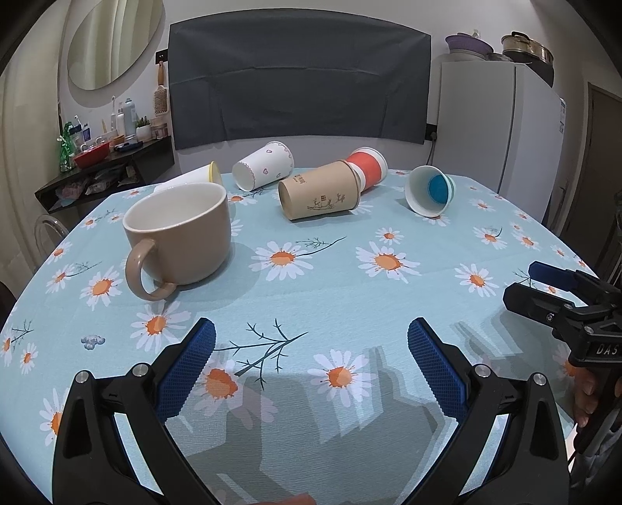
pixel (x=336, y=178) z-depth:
0.277 metres
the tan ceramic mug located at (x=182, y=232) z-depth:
0.152 metres
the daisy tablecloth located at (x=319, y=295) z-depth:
0.194 metres
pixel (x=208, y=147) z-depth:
0.880 metres
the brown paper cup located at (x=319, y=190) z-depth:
0.273 metres
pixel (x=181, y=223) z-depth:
0.148 metres
